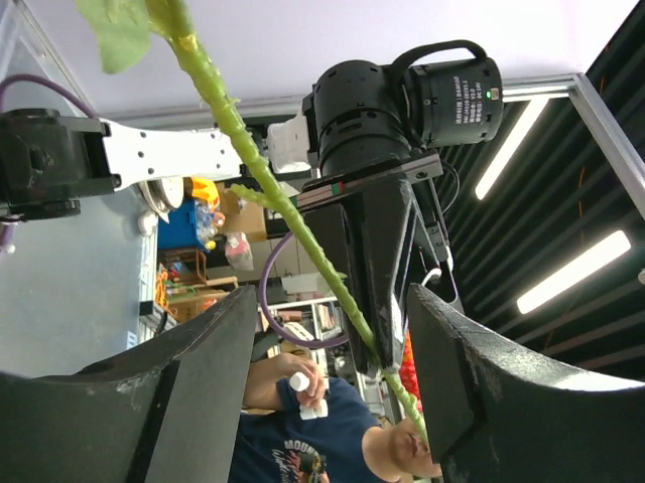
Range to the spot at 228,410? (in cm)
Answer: 10.7 centimetres.
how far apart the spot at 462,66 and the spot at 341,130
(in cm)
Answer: 9.3 centimetres.
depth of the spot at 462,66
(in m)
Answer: 0.255 metres.
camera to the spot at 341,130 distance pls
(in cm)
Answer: 23.9 centimetres.
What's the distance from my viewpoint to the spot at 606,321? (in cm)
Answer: 249.0 centimetres.
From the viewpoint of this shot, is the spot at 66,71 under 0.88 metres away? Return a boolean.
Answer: True
